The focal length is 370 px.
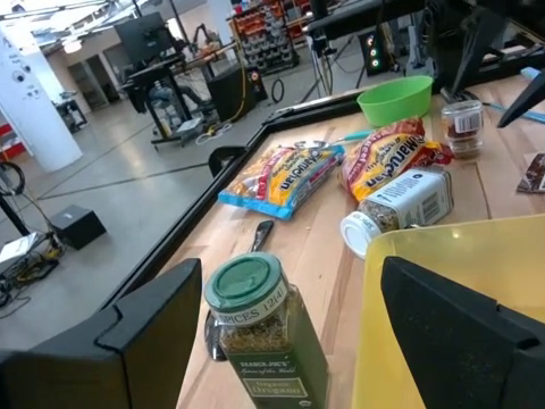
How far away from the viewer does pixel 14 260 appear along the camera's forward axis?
2853 mm

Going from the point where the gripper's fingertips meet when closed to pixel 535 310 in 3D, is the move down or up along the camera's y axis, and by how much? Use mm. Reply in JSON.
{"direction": "down", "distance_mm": 49}

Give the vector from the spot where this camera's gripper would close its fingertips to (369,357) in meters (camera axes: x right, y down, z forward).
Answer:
(0.044, 0.059, 0.082)

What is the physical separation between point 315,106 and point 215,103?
4.10 meters

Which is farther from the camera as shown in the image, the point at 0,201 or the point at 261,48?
the point at 261,48

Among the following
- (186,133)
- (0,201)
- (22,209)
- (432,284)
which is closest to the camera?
(432,284)

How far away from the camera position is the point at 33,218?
11.500 ft

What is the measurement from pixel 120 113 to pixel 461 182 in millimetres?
6540

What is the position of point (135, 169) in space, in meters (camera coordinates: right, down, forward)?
(-1.672, -0.423, 4.426)

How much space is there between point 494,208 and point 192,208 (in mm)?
381

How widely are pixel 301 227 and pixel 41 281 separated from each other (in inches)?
116.24

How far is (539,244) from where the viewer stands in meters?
0.23

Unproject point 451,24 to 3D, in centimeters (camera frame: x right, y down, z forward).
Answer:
(28.5, -28.8, 59.7)

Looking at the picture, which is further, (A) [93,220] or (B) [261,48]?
(B) [261,48]

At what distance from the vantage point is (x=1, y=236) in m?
3.45

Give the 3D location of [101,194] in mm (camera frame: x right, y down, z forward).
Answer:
(-1918, -109, 4044)

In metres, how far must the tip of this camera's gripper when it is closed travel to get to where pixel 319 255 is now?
0.27

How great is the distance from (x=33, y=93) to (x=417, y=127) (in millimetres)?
5589

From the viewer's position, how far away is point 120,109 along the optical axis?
6.19 metres

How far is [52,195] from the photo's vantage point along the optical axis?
4.49 meters

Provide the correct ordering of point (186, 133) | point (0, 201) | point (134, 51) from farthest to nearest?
point (186, 133) → point (134, 51) → point (0, 201)

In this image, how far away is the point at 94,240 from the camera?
3.04 m

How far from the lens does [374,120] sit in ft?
1.98

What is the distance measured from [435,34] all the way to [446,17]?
28mm

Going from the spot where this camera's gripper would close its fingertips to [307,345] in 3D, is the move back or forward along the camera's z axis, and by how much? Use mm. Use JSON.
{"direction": "forward", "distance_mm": 106}

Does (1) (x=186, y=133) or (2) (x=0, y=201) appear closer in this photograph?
(2) (x=0, y=201)

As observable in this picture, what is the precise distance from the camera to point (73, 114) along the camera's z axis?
5586 millimetres
